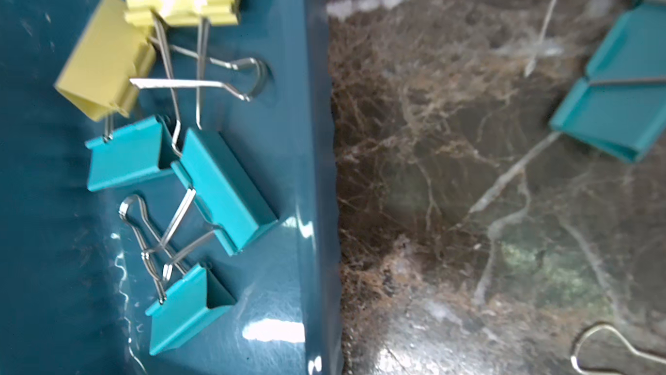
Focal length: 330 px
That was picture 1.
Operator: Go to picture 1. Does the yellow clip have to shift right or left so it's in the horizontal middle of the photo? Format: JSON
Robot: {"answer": "right"}
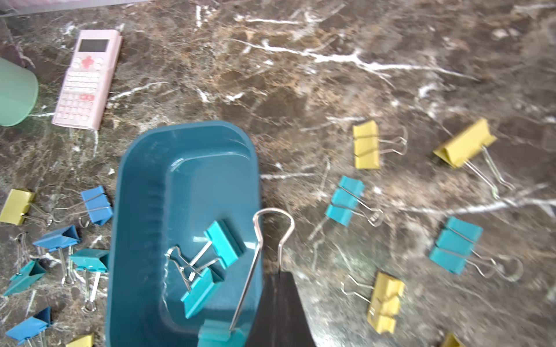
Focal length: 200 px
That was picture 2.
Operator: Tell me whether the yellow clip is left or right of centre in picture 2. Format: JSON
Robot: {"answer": "right"}
